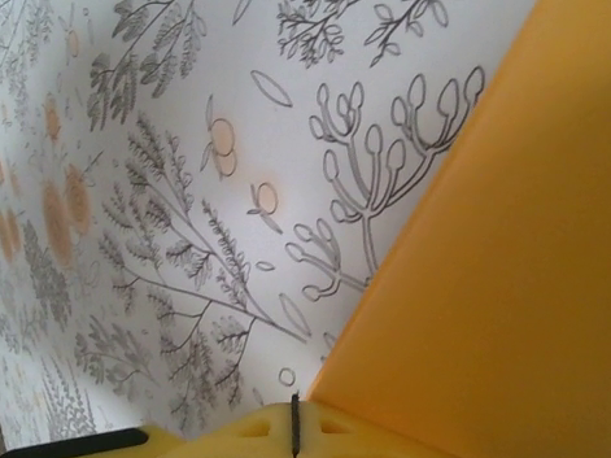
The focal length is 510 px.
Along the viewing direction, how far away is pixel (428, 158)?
7.7 centimetres
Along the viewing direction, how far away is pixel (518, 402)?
6.4 centimetres
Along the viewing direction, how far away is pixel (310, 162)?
9.7 centimetres
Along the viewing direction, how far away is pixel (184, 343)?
15.6 centimetres
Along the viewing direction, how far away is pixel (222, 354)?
13.9 centimetres
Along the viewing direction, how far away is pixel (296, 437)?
7.6 centimetres
